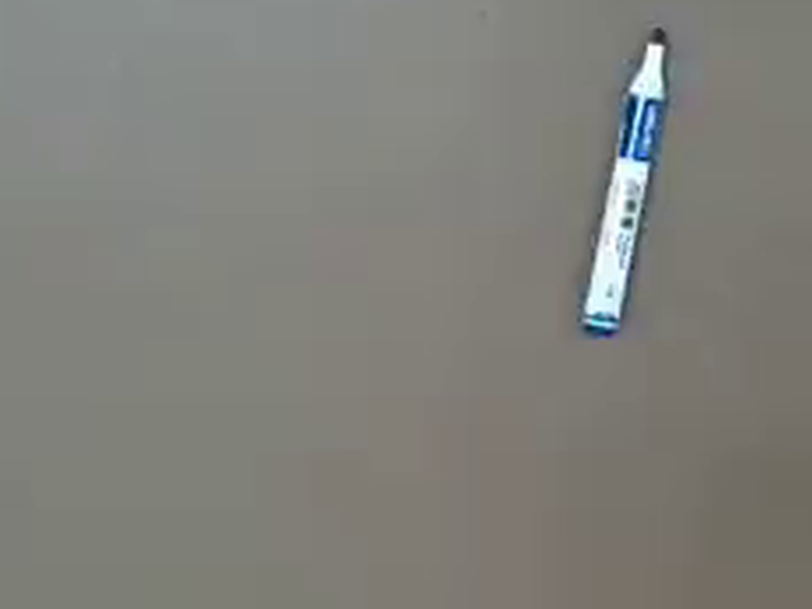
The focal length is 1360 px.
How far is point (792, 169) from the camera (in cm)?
60.8
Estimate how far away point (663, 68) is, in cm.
60.0
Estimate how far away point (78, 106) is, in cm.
60.8
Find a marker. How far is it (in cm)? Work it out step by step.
Position in the image: (649, 92)
Edges: (598, 334), (661, 29)
Apparent size = sqrt((661 - 598)**2 + (334 - 29)**2) = 311 px
Real size ~ 13.7 cm
Distance from the camera = focal length * real size / apparent size = 1360 * 13.7 / 311 = 59.9 cm
